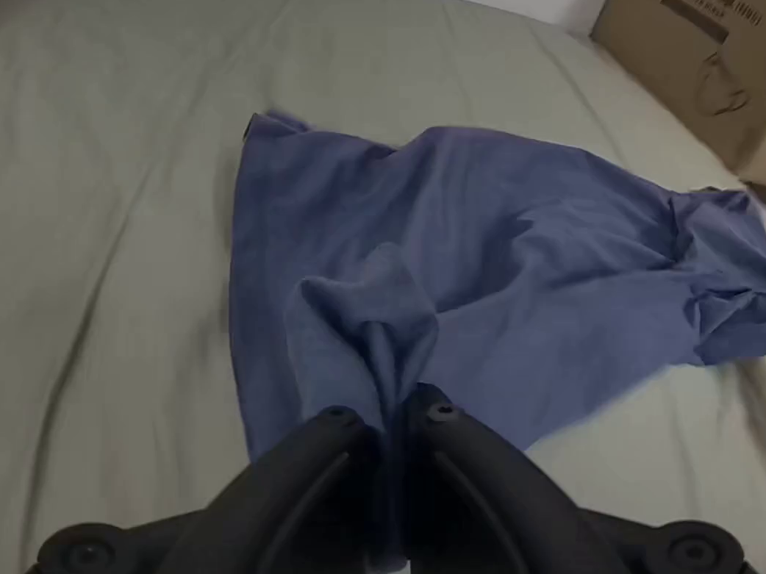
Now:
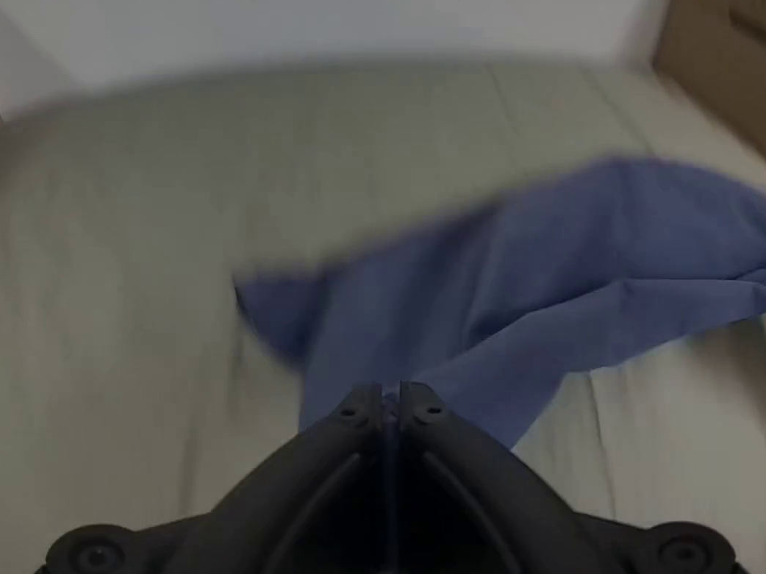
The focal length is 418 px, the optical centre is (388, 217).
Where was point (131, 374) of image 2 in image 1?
[123, 100]
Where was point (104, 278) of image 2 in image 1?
[106, 55]
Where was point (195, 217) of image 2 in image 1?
[189, 31]
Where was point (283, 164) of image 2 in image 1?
[264, 15]
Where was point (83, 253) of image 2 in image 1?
[88, 44]
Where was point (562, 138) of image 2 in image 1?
[493, 47]
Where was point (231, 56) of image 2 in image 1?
out of view
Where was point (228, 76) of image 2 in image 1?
out of view
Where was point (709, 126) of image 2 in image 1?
[629, 79]
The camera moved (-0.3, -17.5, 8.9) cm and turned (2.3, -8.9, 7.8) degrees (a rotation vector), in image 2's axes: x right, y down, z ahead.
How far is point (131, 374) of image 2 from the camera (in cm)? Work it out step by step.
Match in image 1: (123, 100)
Lens distortion: too large to triangulate
Depth by eye ≈ 25.5 cm
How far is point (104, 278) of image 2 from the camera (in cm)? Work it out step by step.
Match in image 1: (106, 55)
Lens distortion: too large to triangulate
Depth by eye ≈ 32.1 cm
